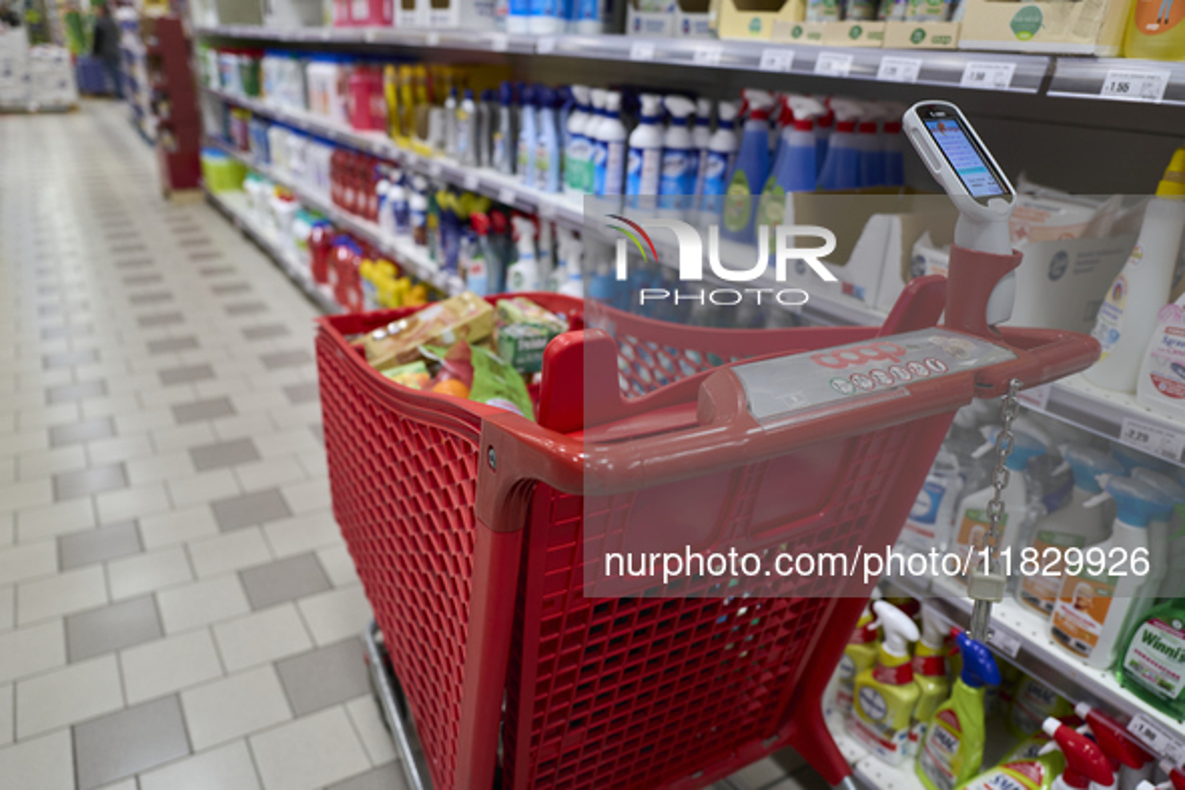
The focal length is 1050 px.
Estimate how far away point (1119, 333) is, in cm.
129.6
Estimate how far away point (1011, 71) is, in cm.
124.2
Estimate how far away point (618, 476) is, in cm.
83.1
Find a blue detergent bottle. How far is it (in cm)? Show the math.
Position in the image: (748, 169)
Edges: (736, 239), (762, 91)
Size in the image = √((762 − 736)² + (239 − 91)²) = 150 px
True size ≈ 26.1 cm
Depth = focal length × true size / size in the image = 1050 × 26.1 / 150 = 182.7 cm
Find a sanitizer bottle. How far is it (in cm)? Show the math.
Position in the image: (644, 155)
Edges: (638, 207), (652, 95)
Size in the image = √((652 − 638)² + (207 − 95)²) = 113 px
True size ≈ 21.5 cm
Depth = focal length × true size / size in the image = 1050 × 21.5 / 113 = 199.8 cm
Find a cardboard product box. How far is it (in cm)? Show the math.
Position in the image: (831, 33)
Edges: (774, 33), (883, 35)
Size in the image = √((883 − 774)² + (35 − 33)²) = 109 px
True size ≈ 15.4 cm
Depth = focal length × true size / size in the image = 1050 × 15.4 / 109 = 148.3 cm
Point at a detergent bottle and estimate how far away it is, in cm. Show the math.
Position in the image: (1101, 590)
Edges: (1077, 656), (1145, 484)
Size in the image = √((1145 − 1077)² + (656 − 484)²) = 185 px
True size ≈ 24.2 cm
Depth = focal length × true size / size in the image = 1050 × 24.2 / 185 = 137.4 cm
